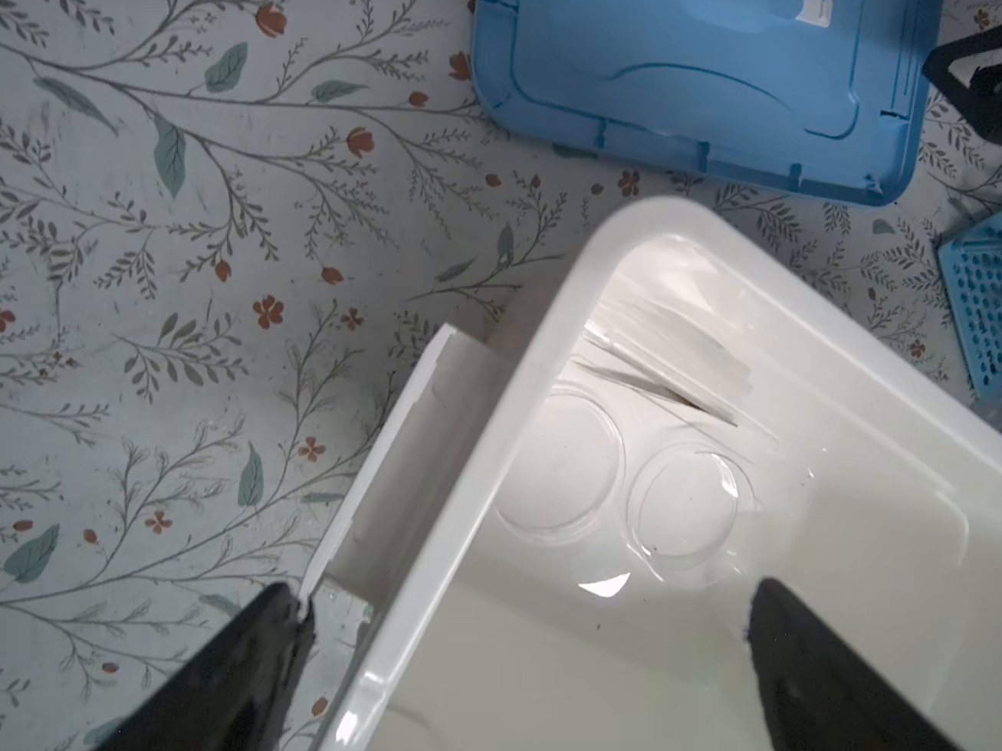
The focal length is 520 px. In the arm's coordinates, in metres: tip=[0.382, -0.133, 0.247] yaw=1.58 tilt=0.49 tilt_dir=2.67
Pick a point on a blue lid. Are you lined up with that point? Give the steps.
Blue lid: pixel (707, 8)
Where the gripper would land: (468, 494)
Gap right in the picture ~ 0.186 m
Gap up in the picture ~ 0.234 m
Picture right, in the arm's axes = (cos(yaw), sin(yaw)) = (cos(1.58), sin(1.58)) = (-0.009, 1.000)
Picture up, in the arm's axes = (-sin(yaw), cos(yaw)) = (-1.000, -0.009)
Move = gap right * picture right + gap up * picture up = 0.186 * (-0.009, 1.000) + 0.234 * (-1.000, -0.009) = (-0.236, 0.184) m
New position = tip + move = (0.382, -0.133) + (-0.236, 0.184) = (0.146, 0.051) m
Distance to move = sqrt((-0.236)**2 + 0.184**2) = 0.299 m
Lined up (within 0.02 m)? 0.299 >= 0.02, so no
